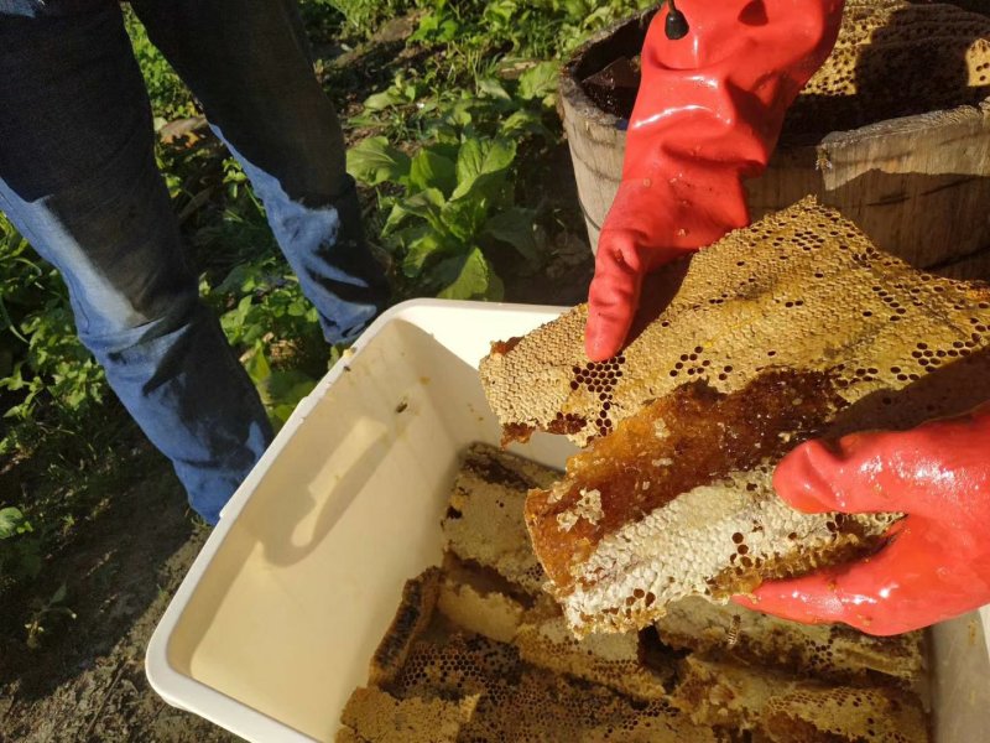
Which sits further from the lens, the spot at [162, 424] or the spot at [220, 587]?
Out of the spot at [220, 587] and the spot at [162, 424], the one further from the camera is the spot at [162, 424].

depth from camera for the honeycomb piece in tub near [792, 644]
In this image, the depth of the honeycomb piece in tub near [792, 644] is roughly 88.9 cm.

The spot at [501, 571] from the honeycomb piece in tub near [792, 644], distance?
Measured point to point, the spot at [501, 571] and the honeycomb piece in tub near [792, 644] are 23.3 cm apart.

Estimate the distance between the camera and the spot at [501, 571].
The camera sees the spot at [501, 571] at a depth of 99.3 cm.

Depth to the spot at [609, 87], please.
The distance between the lens and the spot at [609, 87] is 102.5 cm.

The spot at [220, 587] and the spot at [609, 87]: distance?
The 3D distance between the spot at [220, 587] and the spot at [609, 87] comes to 50.1 cm.

